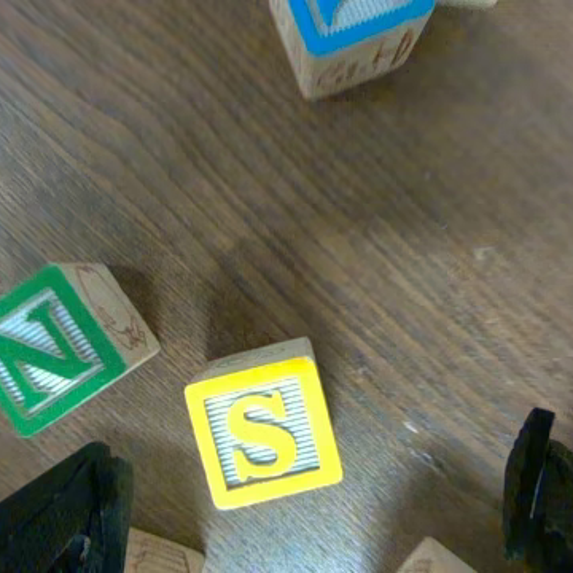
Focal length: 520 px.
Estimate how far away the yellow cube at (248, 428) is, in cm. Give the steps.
Physical span ≈ 3.1 cm
Edges: (198, 441), (326, 409)
Span in the image = √((326 - 198)² + (441 - 409)²) = 132 px
Distance from the camera = focal length × physical span / span in the image = 520 × 3.1 / 132 = 12.2 cm
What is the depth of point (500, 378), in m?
0.151
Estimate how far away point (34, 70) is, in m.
0.149
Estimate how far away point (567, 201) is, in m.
0.150
